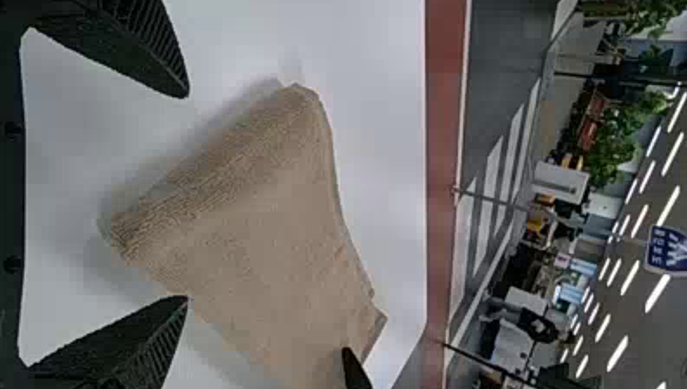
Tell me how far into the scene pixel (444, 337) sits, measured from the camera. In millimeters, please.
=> 5122 millimeters
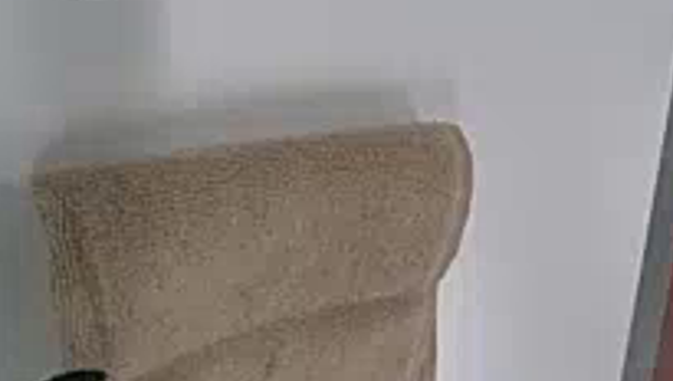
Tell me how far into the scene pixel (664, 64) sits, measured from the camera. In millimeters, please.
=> 431 millimeters
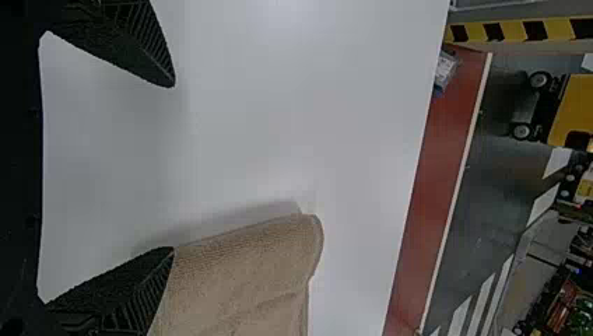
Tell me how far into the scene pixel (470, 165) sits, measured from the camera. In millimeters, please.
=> 2875 millimeters
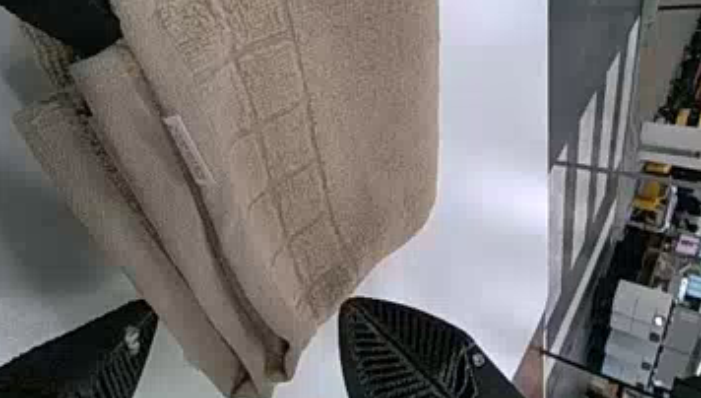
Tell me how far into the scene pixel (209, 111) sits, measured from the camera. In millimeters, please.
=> 160 millimeters
